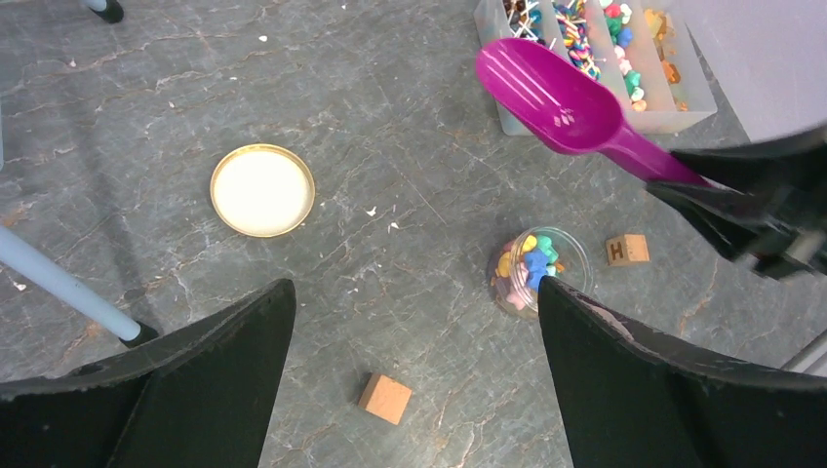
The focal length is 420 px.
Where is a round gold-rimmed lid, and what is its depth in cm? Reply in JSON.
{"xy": [262, 191], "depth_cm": 37.0}
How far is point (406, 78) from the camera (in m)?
0.455
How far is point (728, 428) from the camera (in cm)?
5.7
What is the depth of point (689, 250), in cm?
52.8
